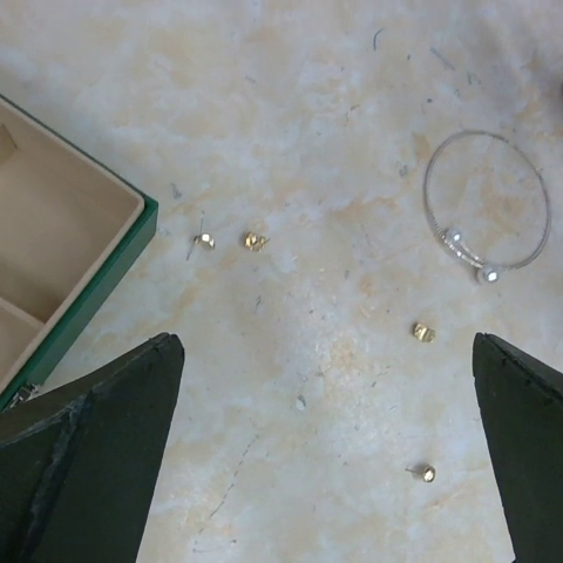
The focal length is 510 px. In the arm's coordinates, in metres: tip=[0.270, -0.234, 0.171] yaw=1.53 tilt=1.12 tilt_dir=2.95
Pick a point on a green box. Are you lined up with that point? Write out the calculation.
Green box: at (96, 283)
Going straight down, the gripper lands at: (244, 374)
Gap right in the picture ≈ -0.076 m
Gap up in the picture ≈ 0.035 m
Picture right, in the arm's axes = (cos(yaw), sin(yaw)) = (cos(1.53), sin(1.53)) = (0.041, 0.999)
Picture up, in the arm's axes = (-sin(yaw), cos(yaw)) = (-0.999, 0.041)
Move = gap right × picture right + gap up × picture up = -0.076 × (0.041, 0.999) + 0.035 × (-0.999, 0.041) = (-0.038, -0.074) m
Target = tip + move = (0.270, -0.234) + (-0.038, -0.074) = (0.232, -0.308) m
Distance to move = √((-0.038)² + (-0.074)²) = 0.083 m
Lined up (within 0.02 m)? 0.083 ≥ 0.02, so no
